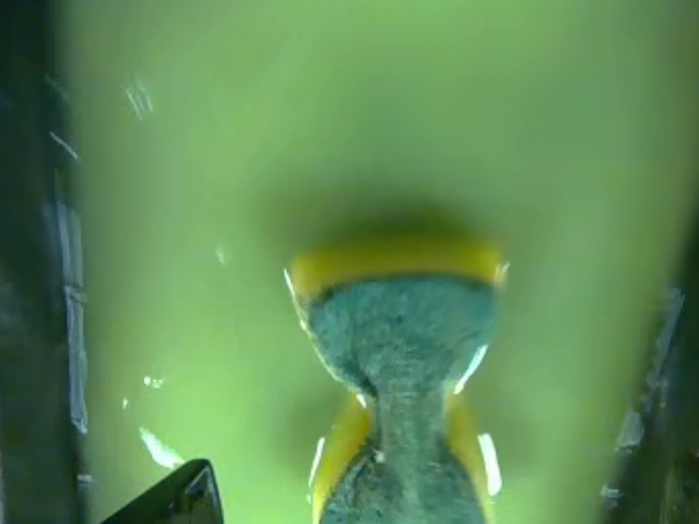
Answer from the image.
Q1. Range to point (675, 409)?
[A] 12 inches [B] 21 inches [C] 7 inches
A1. C

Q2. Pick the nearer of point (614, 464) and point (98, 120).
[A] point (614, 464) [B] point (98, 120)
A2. B

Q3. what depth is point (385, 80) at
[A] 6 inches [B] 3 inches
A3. A

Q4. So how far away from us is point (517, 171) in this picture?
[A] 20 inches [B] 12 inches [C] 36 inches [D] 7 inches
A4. D

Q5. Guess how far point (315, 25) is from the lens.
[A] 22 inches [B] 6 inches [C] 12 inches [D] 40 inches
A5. B

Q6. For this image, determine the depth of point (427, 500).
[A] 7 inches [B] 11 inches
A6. A

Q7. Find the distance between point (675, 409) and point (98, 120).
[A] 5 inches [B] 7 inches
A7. B

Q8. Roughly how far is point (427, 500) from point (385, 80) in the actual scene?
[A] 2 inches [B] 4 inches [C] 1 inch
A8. B

